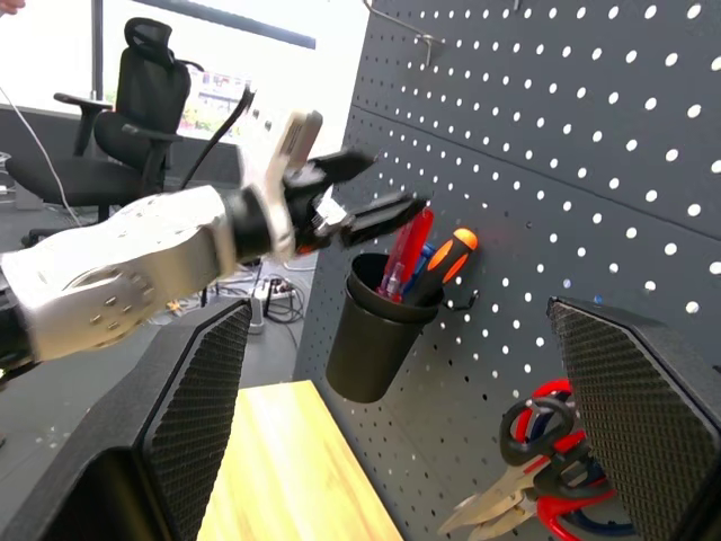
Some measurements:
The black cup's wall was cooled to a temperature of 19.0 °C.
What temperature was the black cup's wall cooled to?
The black cup's wall was cooled to 19.0 °C.
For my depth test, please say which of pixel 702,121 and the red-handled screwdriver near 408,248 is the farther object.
red-handled screwdriver near 408,248
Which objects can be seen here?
Robot arm, screwdrivers, black cup, scissors, pegboard, office chair
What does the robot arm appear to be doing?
Handling tools at a cup
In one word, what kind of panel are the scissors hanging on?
Pegboard
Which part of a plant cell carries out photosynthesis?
The chloroplast
